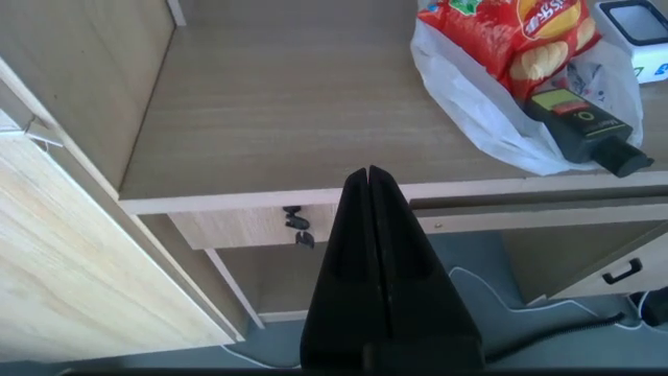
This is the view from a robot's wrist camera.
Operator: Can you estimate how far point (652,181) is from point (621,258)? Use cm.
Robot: 35.2 cm or so.
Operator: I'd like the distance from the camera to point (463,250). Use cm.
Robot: Point (463,250) sits about 106.6 cm away.
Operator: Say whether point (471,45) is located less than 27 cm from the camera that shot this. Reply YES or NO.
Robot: NO
